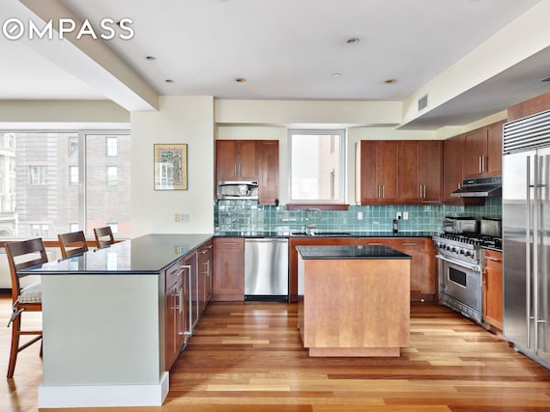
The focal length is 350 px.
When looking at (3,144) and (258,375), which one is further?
(3,144)

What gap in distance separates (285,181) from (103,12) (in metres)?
3.25

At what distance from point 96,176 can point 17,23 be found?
3220mm

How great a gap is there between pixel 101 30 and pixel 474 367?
4.08 m

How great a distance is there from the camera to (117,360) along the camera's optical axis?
7.36ft

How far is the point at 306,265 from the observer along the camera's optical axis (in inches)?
116

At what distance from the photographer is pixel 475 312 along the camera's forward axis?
12.4 feet

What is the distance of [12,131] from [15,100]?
0.66 metres

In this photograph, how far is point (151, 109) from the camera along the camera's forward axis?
179 inches

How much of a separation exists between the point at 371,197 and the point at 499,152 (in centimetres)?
166

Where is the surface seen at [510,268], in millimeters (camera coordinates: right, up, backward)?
(2036, -543, -3044)

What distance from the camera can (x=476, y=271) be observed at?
3753 mm

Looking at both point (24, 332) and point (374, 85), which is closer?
point (24, 332)

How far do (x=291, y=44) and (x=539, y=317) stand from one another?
3.01 meters

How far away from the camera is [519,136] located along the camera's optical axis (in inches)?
116

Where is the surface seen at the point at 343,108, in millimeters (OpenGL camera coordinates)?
(965, 1375, -4926)

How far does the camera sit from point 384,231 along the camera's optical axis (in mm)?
5315

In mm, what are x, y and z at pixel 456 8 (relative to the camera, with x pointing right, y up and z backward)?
(1305, 1424, -2527)

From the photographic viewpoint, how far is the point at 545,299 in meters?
2.65

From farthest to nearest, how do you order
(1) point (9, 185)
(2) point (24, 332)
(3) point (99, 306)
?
(1) point (9, 185) > (2) point (24, 332) > (3) point (99, 306)

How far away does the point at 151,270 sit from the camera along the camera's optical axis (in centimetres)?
222

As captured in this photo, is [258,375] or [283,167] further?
[283,167]

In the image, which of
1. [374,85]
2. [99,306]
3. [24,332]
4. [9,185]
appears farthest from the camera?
[9,185]
